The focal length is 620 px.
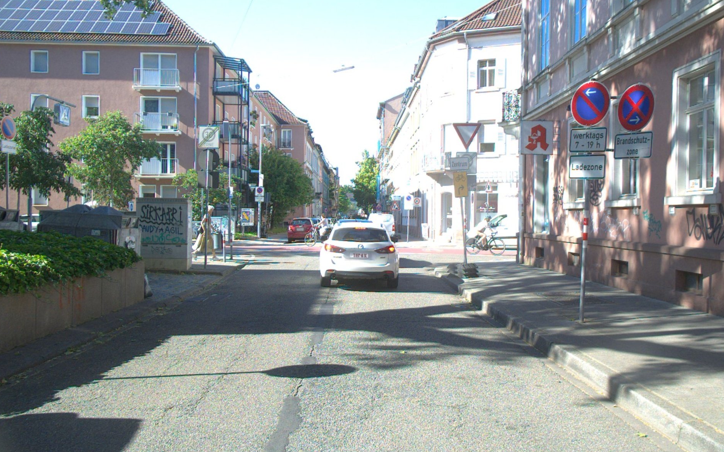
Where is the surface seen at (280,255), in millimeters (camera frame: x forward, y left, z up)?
(24577, 3226, -1100)

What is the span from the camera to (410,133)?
57222mm

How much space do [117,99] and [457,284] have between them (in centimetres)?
3372

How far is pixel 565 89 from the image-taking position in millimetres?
15308

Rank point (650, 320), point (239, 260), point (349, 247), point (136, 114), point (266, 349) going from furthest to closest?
point (136, 114), point (239, 260), point (349, 247), point (650, 320), point (266, 349)

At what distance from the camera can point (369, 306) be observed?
11.3m

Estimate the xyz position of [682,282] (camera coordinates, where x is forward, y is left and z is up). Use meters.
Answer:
(9.86, -5.13, -0.87)

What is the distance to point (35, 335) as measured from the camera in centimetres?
765

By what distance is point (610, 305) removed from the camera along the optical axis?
389 inches

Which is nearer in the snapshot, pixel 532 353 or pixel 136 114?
pixel 532 353

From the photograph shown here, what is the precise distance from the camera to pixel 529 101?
1873 cm

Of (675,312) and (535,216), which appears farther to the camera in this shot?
(535,216)

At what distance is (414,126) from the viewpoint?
53.0m

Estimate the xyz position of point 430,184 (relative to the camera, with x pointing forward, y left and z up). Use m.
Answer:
(42.31, -4.67, 2.70)

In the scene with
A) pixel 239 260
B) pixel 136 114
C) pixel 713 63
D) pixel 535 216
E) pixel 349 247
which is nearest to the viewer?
pixel 713 63

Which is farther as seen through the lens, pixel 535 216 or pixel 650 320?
pixel 535 216

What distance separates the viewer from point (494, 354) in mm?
7397

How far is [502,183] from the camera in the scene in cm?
3664

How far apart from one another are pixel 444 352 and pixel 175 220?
37.3 ft

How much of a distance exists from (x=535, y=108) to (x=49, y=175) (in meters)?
17.1

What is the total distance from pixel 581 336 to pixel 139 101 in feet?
128

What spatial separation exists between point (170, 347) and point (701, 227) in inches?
309

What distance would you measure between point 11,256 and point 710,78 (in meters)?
10.1
